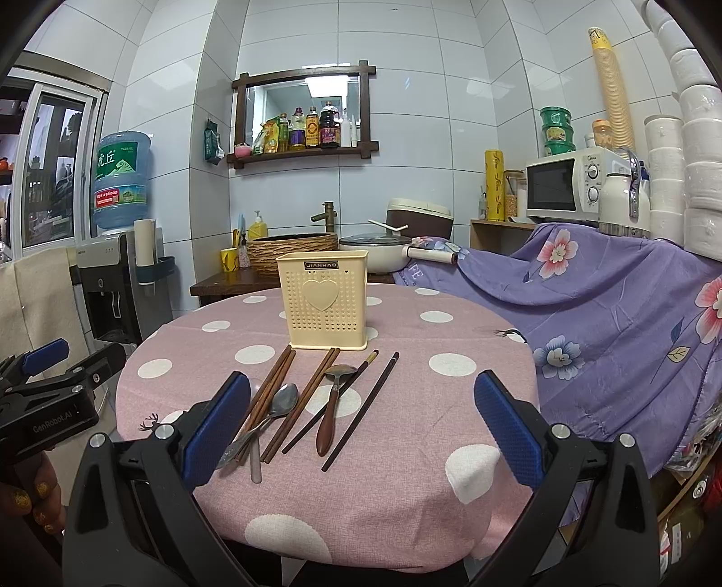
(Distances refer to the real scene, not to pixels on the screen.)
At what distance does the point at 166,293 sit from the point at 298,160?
89.7 centimetres

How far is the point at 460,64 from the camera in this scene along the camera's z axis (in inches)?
44.64

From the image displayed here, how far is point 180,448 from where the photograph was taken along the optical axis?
5.6 centimetres

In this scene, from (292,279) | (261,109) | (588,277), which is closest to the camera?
(292,279)

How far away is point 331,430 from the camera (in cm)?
25.6

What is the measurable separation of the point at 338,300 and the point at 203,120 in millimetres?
1131

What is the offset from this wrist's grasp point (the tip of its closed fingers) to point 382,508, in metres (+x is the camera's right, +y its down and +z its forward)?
(0.017, 0.135, 0.040)

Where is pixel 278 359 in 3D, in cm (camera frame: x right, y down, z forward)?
(-13.2, 10.9, 42.2)

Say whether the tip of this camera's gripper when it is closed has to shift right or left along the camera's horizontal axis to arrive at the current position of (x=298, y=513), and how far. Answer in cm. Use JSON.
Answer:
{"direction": "left", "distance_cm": 5.0}

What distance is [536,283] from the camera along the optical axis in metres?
0.707

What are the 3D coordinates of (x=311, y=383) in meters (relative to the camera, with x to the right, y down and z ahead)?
(-0.065, 0.122, 0.350)

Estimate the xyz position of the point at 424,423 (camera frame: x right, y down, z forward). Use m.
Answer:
(0.069, 0.143, 0.271)

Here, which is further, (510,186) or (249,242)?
(510,186)

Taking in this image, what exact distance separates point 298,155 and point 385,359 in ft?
3.824

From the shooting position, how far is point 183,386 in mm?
327

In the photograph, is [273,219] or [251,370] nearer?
[251,370]

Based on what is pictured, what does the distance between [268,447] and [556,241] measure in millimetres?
885

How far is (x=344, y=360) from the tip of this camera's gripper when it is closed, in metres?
0.299

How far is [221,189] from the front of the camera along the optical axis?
119.9 centimetres

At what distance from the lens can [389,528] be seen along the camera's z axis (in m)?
0.152

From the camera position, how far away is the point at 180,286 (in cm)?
100.8

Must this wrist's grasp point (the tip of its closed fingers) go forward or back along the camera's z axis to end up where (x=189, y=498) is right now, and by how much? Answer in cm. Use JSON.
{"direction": "back", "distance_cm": 8.9}

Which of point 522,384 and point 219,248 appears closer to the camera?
point 522,384

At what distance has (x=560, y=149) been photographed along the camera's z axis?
772 mm

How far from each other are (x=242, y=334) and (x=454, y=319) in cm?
43.6

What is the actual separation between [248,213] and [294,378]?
120.2 cm

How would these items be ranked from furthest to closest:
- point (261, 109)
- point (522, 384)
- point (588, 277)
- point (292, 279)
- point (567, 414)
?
point (261, 109) → point (588, 277) → point (567, 414) → point (292, 279) → point (522, 384)
